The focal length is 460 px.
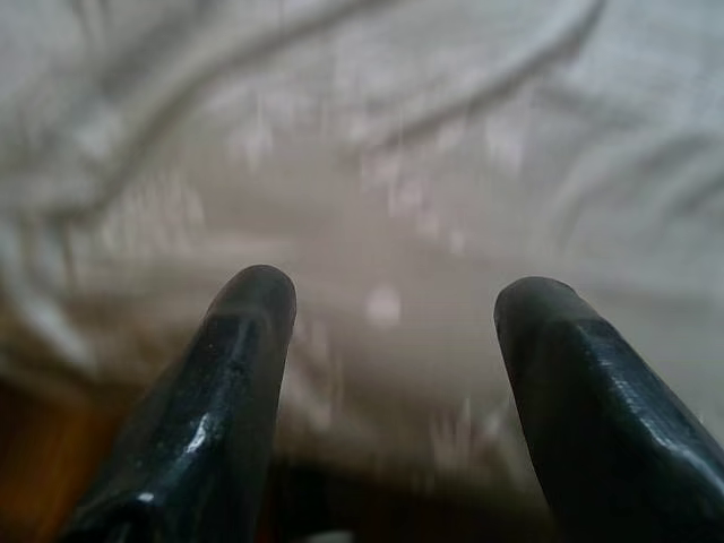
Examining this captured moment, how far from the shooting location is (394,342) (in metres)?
0.281

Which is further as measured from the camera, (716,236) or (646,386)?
(716,236)

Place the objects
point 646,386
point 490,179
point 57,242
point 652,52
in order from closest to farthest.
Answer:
point 646,386 < point 57,242 < point 490,179 < point 652,52

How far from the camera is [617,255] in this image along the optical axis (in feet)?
1.072

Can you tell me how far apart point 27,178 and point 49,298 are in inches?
2.71

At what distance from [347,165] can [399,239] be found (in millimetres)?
60

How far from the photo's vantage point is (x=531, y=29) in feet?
1.210

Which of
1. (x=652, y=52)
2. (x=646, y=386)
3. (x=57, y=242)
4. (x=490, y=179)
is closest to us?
(x=646, y=386)

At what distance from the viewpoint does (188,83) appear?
0.296 m

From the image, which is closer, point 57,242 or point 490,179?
point 57,242

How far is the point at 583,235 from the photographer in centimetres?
32.6

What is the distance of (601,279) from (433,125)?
16.1cm

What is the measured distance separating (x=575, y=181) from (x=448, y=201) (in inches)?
4.10

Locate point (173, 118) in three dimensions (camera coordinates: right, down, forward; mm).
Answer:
(-119, -96, 288)

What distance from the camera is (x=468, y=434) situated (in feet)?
0.949

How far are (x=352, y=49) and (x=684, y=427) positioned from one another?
1.086ft

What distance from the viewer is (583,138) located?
13.77 inches

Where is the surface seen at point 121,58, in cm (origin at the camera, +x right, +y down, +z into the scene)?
(-15.2, -13.4, 28.9)

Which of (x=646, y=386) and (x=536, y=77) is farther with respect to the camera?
(x=536, y=77)

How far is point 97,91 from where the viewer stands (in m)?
0.279

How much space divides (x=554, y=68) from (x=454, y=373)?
259 millimetres

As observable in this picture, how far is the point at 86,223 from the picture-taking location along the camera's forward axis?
263mm

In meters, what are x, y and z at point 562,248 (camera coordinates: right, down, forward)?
(0.141, -0.015, 0.320)
